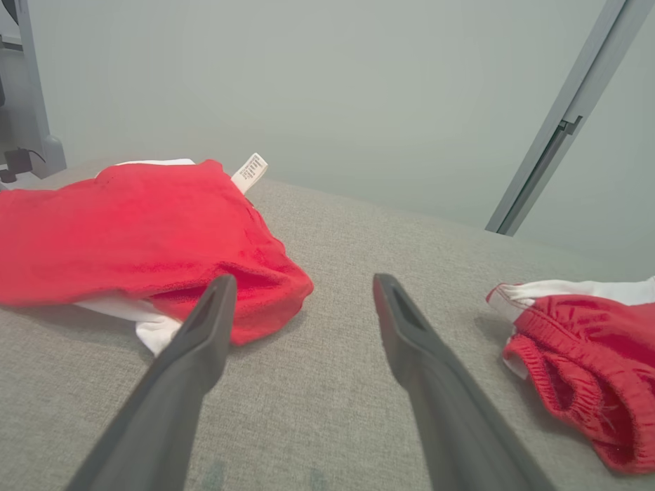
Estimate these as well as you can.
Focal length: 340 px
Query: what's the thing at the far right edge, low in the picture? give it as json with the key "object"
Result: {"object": "crumpled red and white garment"}
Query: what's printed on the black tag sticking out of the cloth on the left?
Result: the tag is actually white, and the print on it is too small to read clearly.
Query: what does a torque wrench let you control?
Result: it lets you control how tightly a bolt or nut gets turned.
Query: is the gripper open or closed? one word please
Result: open
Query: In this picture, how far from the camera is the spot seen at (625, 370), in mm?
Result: The spot seen at (625, 370) sits about 190 mm away.
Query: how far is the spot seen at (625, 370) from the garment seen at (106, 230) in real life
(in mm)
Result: Looks like 327 mm.
